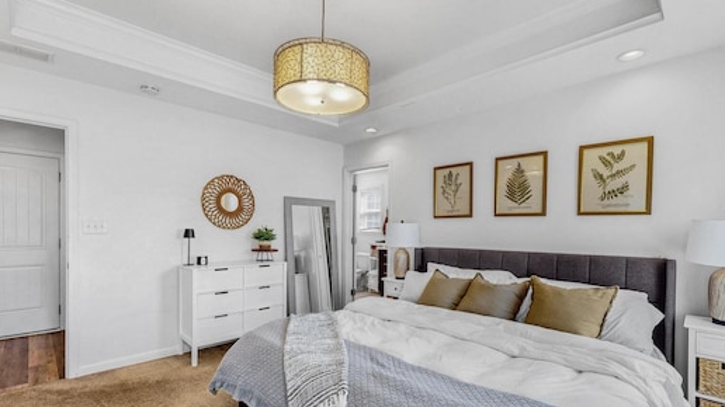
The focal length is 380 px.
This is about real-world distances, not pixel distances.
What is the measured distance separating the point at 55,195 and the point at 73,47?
2.45m

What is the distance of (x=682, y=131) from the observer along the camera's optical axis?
2.71m

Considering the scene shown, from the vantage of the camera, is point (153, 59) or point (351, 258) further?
point (351, 258)

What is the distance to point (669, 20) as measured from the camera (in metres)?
2.27

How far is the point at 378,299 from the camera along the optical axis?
3.18m

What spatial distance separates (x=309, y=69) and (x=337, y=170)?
323cm

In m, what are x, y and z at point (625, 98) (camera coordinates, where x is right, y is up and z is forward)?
(2.00, 0.79, 2.96)

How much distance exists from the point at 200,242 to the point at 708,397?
4174 mm

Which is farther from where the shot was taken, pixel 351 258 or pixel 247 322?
pixel 351 258

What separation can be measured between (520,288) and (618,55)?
1761 millimetres

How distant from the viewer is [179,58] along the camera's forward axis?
10.7 ft

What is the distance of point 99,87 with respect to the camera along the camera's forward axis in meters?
3.38

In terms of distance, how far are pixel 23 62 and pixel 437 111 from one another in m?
3.45

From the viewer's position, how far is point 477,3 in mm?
2655

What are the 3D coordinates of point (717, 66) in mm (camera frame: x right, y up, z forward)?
(2356, 903, 2601)

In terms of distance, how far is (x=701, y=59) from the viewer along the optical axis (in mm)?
2663

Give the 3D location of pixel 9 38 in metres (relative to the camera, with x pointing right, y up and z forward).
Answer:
(-2.31, 1.07, 2.56)

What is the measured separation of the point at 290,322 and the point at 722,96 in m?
3.24

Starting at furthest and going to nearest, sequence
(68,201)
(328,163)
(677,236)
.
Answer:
(328,163), (68,201), (677,236)

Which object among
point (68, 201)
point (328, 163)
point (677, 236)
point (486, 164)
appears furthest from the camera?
point (328, 163)

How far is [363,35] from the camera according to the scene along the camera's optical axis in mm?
3065

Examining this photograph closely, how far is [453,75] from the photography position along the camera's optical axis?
343 centimetres

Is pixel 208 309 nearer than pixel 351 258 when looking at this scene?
Yes
